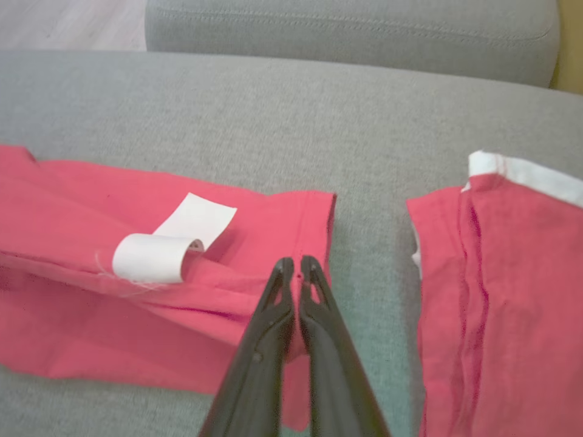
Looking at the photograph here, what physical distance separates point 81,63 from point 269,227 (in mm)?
284

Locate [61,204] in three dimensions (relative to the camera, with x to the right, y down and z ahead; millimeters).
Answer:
(-115, -7, 149)

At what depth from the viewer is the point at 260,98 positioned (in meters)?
0.251

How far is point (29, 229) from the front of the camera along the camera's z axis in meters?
0.139

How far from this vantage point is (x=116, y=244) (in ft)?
0.435

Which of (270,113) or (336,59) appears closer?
(270,113)

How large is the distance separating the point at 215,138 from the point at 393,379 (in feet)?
0.636

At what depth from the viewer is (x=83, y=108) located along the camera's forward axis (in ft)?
0.828

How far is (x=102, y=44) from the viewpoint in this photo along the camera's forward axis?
944 millimetres

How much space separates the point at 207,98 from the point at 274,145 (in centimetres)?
8.0

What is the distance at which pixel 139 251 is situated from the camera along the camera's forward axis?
12.4 cm

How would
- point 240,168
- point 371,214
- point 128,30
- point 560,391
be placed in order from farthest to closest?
point 128,30, point 240,168, point 371,214, point 560,391

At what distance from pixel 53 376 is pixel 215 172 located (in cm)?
14.7

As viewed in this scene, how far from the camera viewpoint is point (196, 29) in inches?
15.75

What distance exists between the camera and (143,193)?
0.185 m

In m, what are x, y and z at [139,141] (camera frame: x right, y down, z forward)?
(-0.113, -0.057, 0.227)

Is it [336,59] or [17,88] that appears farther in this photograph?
[336,59]

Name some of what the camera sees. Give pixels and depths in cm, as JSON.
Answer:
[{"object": "white label", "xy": [171, 246], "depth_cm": 12.6}]
